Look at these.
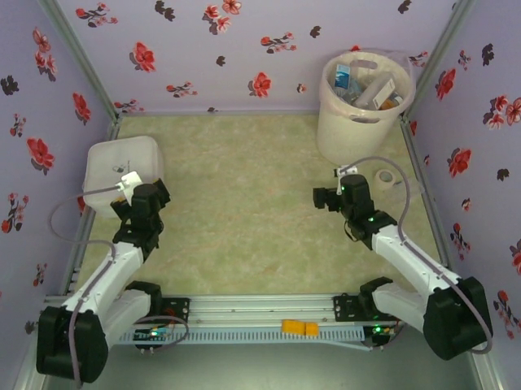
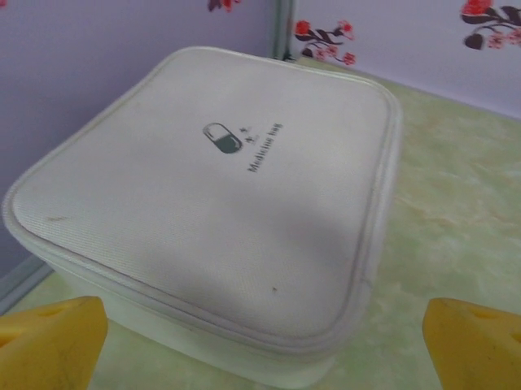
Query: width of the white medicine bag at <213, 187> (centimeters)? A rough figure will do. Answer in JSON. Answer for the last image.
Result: {"value_cm": 22}
